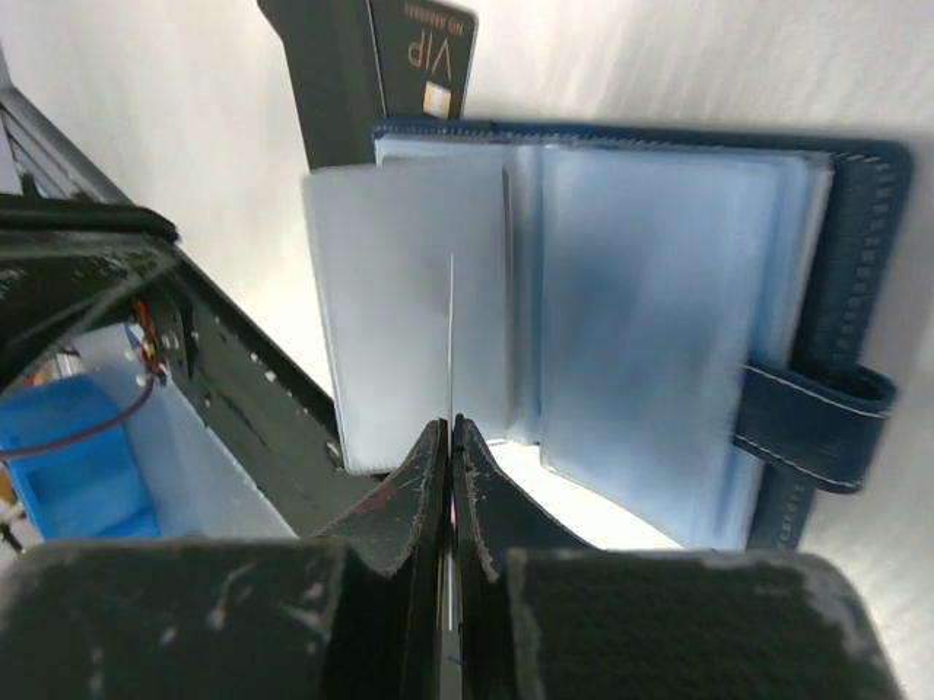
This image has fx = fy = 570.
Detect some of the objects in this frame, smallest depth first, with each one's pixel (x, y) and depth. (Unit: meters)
- blue card holder wallet: [816, 419]; 0.111 m
- black VIP card: [423, 47]; 0.172 m
- blue plastic bin: [94, 486]; 0.655 m

